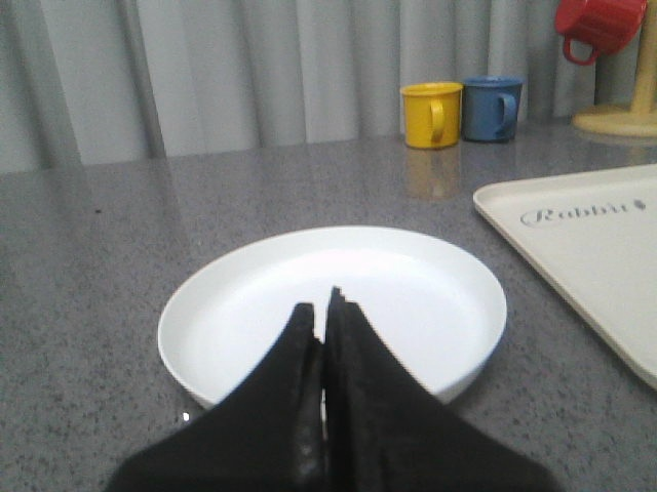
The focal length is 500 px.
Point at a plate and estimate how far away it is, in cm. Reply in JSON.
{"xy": [432, 301], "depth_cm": 29.8}
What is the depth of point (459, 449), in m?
0.063
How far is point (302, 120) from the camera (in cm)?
71.0
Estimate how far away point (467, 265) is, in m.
0.305
